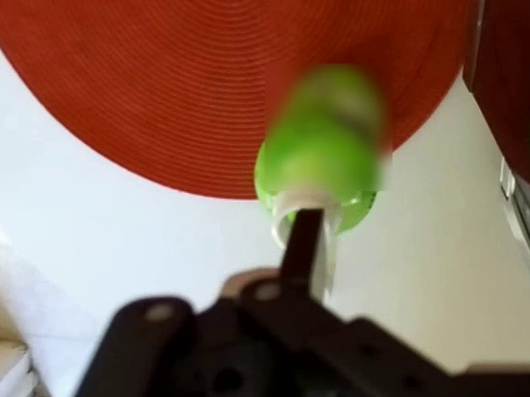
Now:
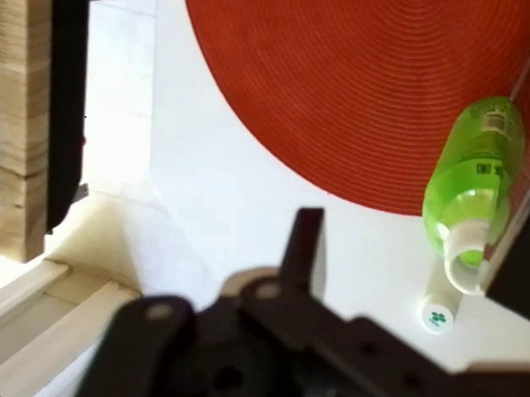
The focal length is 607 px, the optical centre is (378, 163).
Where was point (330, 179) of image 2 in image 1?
[177, 176]
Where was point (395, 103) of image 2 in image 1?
[230, 88]
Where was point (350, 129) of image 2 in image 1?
[189, 121]
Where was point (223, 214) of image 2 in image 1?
[71, 234]
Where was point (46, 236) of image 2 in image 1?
out of view
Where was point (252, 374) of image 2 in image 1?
on the gripper
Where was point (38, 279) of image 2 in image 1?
out of view
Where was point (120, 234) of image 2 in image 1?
out of view
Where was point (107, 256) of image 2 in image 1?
out of view
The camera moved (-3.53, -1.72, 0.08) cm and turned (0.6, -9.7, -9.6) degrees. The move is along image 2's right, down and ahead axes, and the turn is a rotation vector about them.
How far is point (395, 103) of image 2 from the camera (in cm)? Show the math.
Same point in image 1: (230, 88)
Lens distortion: small
With the camera's turn undone = (230, 88) rotated by (-0.6, 9.7, 9.6) degrees = (349, 82)
Parallax in x = 349 - 395 = -46 px
Pixels from centre = 349 - 378 = -29 px
Depth = (focal length · move right - pixels from centre · move ahead) / parallax = (607 · (-3.53) - (-29) · 0.08) / (-46) = (-2142.71 - (-2.32)) / (-46) = -2140.39 / (-46) = 46.5 cm
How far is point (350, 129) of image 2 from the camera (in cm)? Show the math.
Same point in image 1: (189, 121)
Lens distortion: small
With the camera's turn undone = (189, 121) rotated by (-0.6, 9.7, 9.6) degrees = (305, 107)
Parallax in x = 305 - 350 = -45 px
Pixels from centre = 305 - 378 = -73 px
Depth = (focal length · move right - pixels from centre · move ahead) / parallax = (607 · (-3.53) - (-73) · 0.08) / (-45) = (-2142.71 - (-5.84)) / (-45) = -2136.87 / (-45) = 47.5 cm
